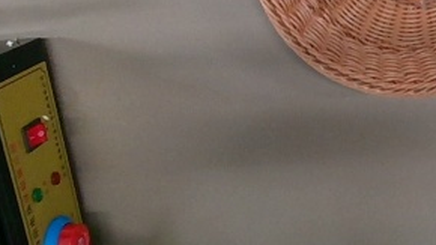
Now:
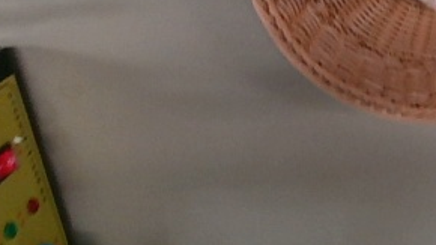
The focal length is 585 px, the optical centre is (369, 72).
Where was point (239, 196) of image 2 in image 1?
[238, 175]
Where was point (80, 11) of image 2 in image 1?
[105, 6]
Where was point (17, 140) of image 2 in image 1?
[45, 118]
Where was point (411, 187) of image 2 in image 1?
[390, 165]
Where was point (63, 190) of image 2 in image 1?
[80, 170]
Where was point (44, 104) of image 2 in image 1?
[68, 90]
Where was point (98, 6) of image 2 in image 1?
[121, 2]
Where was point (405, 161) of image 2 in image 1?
[385, 141]
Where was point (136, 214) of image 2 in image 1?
[144, 193]
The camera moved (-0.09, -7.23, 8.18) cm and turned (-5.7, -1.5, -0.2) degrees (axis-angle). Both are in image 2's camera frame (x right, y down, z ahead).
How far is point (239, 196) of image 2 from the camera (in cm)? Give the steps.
In image 1: (238, 175)
Lens distortion: small
Corrected for the turn = (238, 175) rotated by (5.7, 1.5, 0.2) degrees = (255, 115)
Shift in y = 115 − 196 = -81 px
Pixels from centre = 115 − 72 = 43 px
Depth = (focal length × move down − pixels from centre × move ahead) ÷ shift = (585 × (-7.23) − 43 × 8.18) ÷ (-81) = (-4229.55 − 351.74) ÷ (-81) = -4581.29 ÷ (-81) = 56.6 cm
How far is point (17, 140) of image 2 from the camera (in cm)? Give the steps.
In image 1: (45, 118)
Lens distortion: small
Corrected for the turn = (45, 118) rotated by (5.7, 1.5, 0.2) degrees = (66, 58)
Shift in y = 58 − 140 = -82 px
Pixels from centre = 58 − 72 = -14 px
Depth = (focal length × move down − pixels from centre × move ahead) ÷ shift = (585 × (-7.23) − (-14) × 8.18) ÷ (-82) = (-4229.55 − (-114.52)) ÷ (-82) = -4115.03 ÷ (-82) = 50.2 cm
